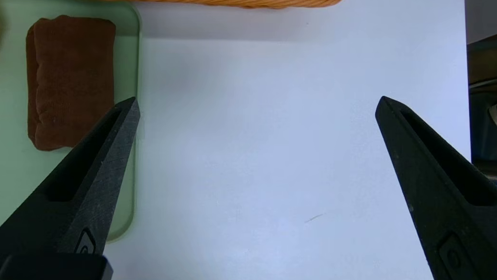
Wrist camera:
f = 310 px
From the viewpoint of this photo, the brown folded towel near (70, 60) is 286 mm away.
